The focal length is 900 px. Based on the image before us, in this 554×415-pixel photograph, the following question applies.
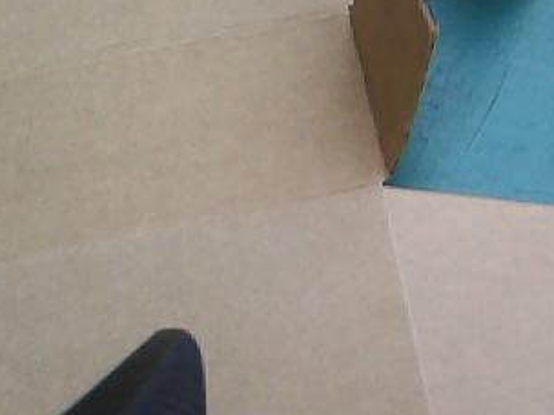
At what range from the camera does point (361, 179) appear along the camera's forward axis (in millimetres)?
403

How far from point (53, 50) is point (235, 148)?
4.05 inches

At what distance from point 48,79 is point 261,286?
0.475 feet

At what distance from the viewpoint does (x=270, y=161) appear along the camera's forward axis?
1.348ft

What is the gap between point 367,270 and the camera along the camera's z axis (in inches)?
15.33

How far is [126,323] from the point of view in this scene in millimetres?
395

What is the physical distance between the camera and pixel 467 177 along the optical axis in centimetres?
39.8

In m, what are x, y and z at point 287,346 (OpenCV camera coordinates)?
(0.005, 0.058, 0.383)

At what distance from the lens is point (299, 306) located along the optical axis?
0.388 meters

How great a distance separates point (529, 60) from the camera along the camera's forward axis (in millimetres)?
412

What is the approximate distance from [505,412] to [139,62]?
230 millimetres

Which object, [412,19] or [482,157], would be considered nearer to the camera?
[412,19]

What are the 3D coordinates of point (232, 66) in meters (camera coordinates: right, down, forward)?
(-0.021, -0.067, 0.429)

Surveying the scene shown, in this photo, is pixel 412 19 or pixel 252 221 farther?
pixel 252 221

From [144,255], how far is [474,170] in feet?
0.493

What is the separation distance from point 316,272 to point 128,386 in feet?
0.950

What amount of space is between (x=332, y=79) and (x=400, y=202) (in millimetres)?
69

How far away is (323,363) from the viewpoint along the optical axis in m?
0.379

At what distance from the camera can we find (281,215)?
402mm

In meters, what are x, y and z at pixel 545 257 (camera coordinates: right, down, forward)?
(0.116, 0.022, 0.381)

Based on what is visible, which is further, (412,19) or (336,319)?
(336,319)
